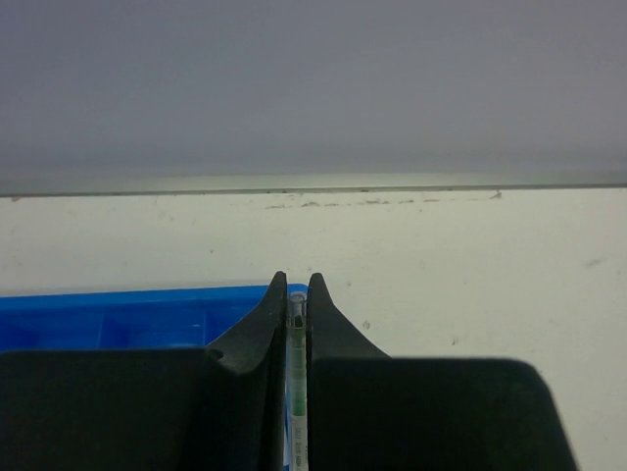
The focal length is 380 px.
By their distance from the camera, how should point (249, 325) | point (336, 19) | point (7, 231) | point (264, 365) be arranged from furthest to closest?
point (7, 231)
point (336, 19)
point (249, 325)
point (264, 365)

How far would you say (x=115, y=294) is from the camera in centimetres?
29.2

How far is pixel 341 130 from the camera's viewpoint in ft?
1.375

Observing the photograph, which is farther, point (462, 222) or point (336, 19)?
point (462, 222)

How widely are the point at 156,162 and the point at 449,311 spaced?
1.201 ft

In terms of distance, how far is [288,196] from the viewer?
0.447 m

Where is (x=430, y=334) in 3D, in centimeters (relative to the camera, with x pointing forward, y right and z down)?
(38.2, 11.1, 9.6)

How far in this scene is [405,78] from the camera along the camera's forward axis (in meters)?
0.366

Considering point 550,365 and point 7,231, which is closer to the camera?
point 550,365

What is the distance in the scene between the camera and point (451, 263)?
420 millimetres

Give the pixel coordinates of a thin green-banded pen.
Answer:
[296, 339]

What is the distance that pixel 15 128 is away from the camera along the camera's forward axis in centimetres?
38.7

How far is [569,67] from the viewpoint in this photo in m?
0.366

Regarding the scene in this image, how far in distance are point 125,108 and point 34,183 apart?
0.170 metres

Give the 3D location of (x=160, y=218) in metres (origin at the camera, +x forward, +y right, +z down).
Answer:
(0.423, -0.177, -0.022)

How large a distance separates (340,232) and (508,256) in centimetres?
19.3

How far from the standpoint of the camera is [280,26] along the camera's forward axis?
31.3 centimetres

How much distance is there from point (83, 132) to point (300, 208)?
0.795 ft
